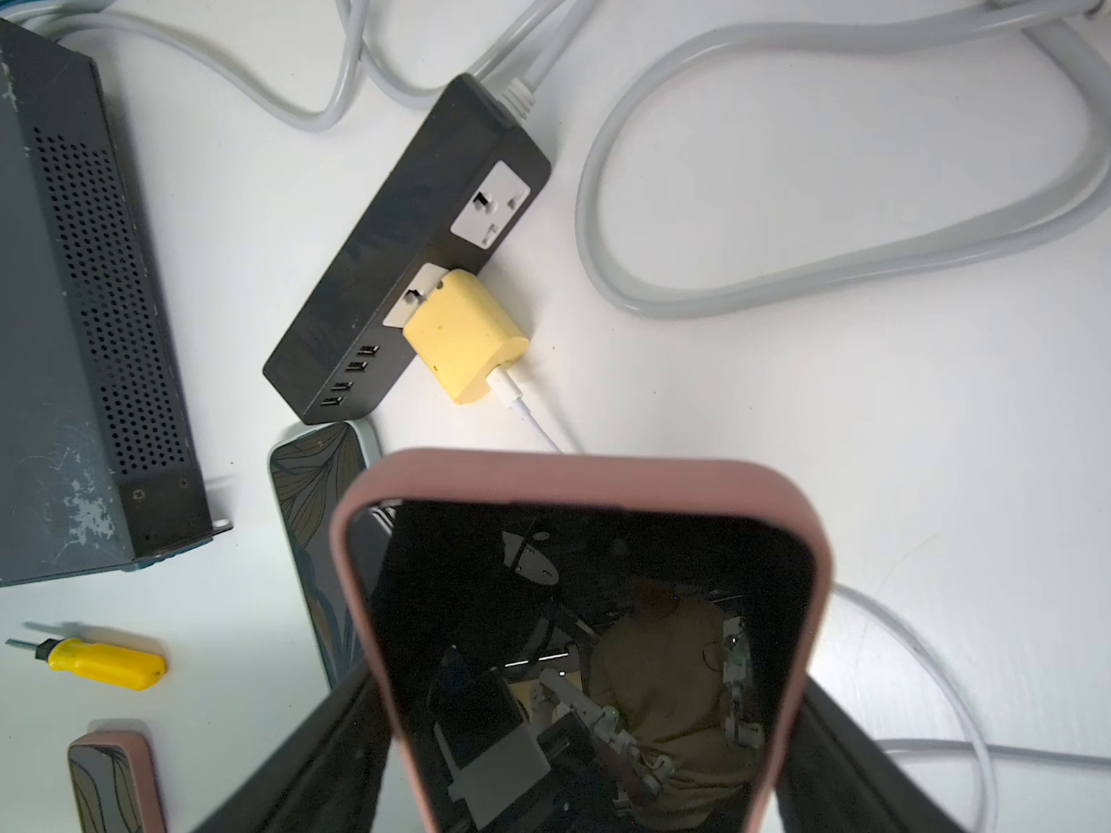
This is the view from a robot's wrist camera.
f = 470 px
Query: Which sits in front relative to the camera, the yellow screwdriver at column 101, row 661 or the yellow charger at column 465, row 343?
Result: the yellow charger
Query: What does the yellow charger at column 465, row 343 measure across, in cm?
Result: roughly 4.3 cm
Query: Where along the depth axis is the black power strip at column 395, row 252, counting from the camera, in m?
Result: roughly 0.193 m
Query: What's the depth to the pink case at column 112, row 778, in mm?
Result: roughly 329 mm
